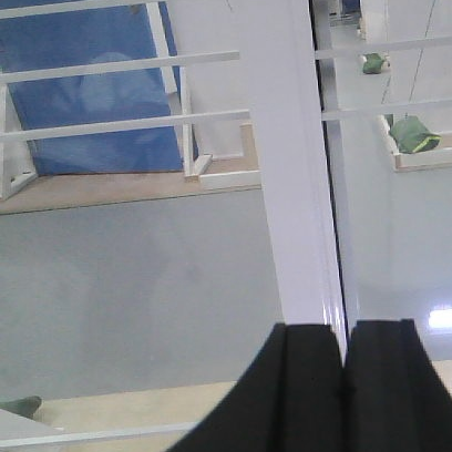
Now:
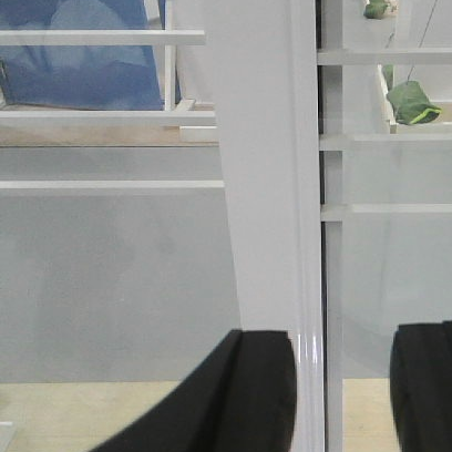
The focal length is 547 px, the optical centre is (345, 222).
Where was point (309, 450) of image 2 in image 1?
hidden
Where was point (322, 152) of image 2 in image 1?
[316, 62]
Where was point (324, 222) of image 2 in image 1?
[323, 124]
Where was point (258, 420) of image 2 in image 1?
on the gripper
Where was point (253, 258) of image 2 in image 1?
[270, 158]
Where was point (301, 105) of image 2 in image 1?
[296, 19]
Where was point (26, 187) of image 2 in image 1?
[89, 125]
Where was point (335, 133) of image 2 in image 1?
[324, 45]
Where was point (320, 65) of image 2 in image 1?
out of view
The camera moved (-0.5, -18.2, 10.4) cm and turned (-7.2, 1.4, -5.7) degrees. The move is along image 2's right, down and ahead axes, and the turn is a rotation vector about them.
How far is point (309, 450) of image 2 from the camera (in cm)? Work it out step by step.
Same point in image 1: hidden, so can't triangulate
Depth ≈ 62.0 cm
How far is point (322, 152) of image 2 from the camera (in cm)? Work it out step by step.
Same point in image 1: (316, 62)
Lens distortion: small
With the camera's turn undone = (316, 62) rotated by (7.2, -1.4, 5.7) degrees = (321, -19)
Parallax in y = -19 - 152 = -171 px
Pixels from centre = -19 - 222 = -241 px
Depth = (focal length · move down - pixels from centre · move ahead) / parallax = (547 · (-18.2) - (-241) · 10.4) / (-171) = (-9955.4 - (-2506.4)) / (-171) = -7449 / (-171) = 43.6 cm
